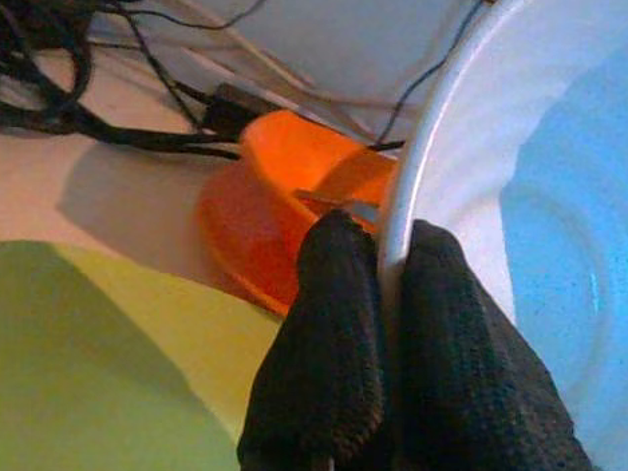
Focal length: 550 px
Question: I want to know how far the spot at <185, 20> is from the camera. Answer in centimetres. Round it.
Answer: 50

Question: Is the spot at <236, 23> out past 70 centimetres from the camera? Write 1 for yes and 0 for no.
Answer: 0

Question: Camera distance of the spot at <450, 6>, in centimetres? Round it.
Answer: 46

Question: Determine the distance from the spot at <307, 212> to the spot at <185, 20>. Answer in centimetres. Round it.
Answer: 34

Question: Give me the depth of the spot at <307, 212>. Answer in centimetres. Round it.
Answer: 25

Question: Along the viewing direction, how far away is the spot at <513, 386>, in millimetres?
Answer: 60

